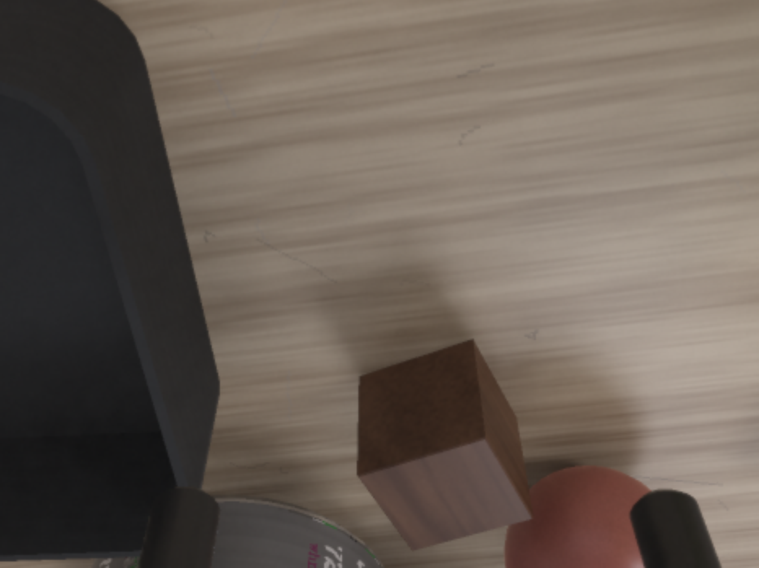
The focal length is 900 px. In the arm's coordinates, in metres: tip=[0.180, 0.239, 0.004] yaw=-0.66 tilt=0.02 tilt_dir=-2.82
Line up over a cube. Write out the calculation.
Cube: at (442, 448)
Where the gripper would land: (411, 252)
Gap right in the picture ~ 0.006 m
Gap up in the picture ~ -0.028 m
Picture right, in the arm's axes = (cos(yaw), sin(yaw)) = (cos(-0.66), sin(-0.66)) = (0.790, -0.613)
Picture up, in the arm's axes = (-sin(yaw), cos(yaw)) = (0.613, 0.790)
Move = gap right * picture right + gap up * picture up = 0.006 * (0.790, -0.613) + (-0.028) * (0.613, 0.790) = (-0.012, -0.026) m
Goal = tip + move = (0.180, 0.239) + (-0.012, -0.026) = (0.168, 0.213) m
Distance to move = sqrt((-0.012)**2 + (-0.026)**2) = 0.029 m
Lined up to begin with (within 0.02 m)? 0.029 >= 0.02, so no
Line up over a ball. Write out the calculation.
Ball: at (579, 521)
Where the gripper would land: (411, 252)
Gap right in the picture ~ 0.038 m
Gap up in the picture ~ -0.055 m
Picture right, in the arm's axes = (cos(yaw), sin(yaw)) = (cos(-0.66), sin(-0.66)) = (0.790, -0.613)
Picture up, in the arm's axes = (-sin(yaw), cos(yaw)) = (0.613, 0.790)
Move = gap right * picture right + gap up * picture up = 0.038 * (0.790, -0.613) + (-0.055) * (0.613, 0.790) = (-0.004, -0.067) m
Goal = tip + move = (0.180, 0.239) + (-0.004, -0.067) = (0.176, 0.172) m
Distance to move = sqrt((-0.004)**2 + (-0.067)**2) = 0.067 m
Lined up to begin with (within 0.02 m)? 0.067 >= 0.02, so no
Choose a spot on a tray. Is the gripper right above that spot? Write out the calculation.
Tray: at (8, 285)
Where the gripper would land: (411, 252)
Gap right in the picture ~ -0.087 m
Gap up in the picture ~ -0.007 m
Picture right, in the arm's axes = (cos(yaw), sin(yaw)) = (cos(-0.66), sin(-0.66)) = (0.790, -0.613)
Picture up, in the arm's axes = (-sin(yaw), cos(yaw)) = (0.613, 0.790)
Move = gap right * picture right + gap up * picture up = -0.087 * (0.790, -0.613) + (-0.007) * (0.613, 0.790) = (-0.073, 0.048) m
Goal = tip + move = (0.180, 0.239) + (-0.073, 0.048) = (0.107, 0.287) m
Distance to move = sqrt((-0.073)**2 + 0.048**2) = 0.087 m
Lined up (within 0.02 m)? 0.087 >= 0.02, so no
